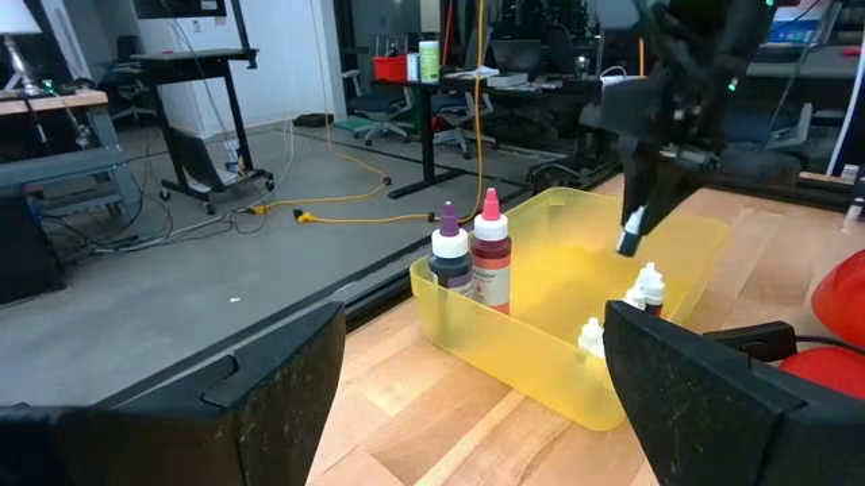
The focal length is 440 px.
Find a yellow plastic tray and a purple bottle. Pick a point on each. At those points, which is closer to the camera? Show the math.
Yellow plastic tray: pixel (572, 274), depth ≈ 46.5 cm
Purple bottle: pixel (452, 257), depth ≈ 33.6 cm
Compare the depths: 33.6 < 46.5
Answer: purple bottle
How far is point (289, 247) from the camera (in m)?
2.487
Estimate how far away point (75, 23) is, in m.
3.282
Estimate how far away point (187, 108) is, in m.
3.687
